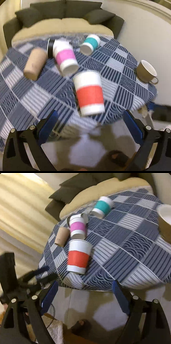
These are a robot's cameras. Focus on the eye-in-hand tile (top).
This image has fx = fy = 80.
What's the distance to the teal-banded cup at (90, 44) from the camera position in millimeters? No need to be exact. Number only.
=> 298
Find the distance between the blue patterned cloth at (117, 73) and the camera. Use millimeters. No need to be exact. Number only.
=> 300
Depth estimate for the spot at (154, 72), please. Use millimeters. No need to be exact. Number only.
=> 276
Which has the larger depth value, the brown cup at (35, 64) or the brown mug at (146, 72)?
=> brown mug
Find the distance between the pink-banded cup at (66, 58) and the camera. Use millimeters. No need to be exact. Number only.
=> 221
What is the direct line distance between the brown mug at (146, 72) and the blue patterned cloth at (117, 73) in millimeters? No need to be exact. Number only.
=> 133
